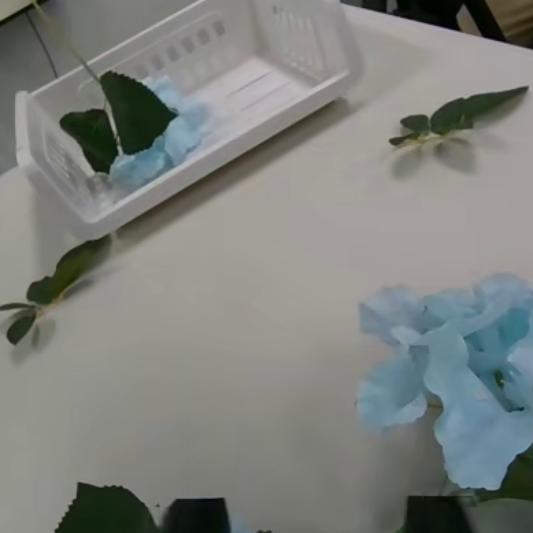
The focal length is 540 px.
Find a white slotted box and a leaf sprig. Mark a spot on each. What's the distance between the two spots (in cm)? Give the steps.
White slotted box: pixel (261, 56), depth ≈ 77.8 cm
Leaf sprig: pixel (459, 114), depth ≈ 51.7 cm
Gap in the image plane ≈ 25.8 cm
Depth gap = 77.8 - 51.7 = 26.1 cm
Total distance = √(gap in the image plane² + depth gap²) = √(25.8² + 26.1²) = 36.7 cm
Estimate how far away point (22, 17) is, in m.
1.828
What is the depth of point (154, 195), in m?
0.564
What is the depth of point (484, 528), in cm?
26.6
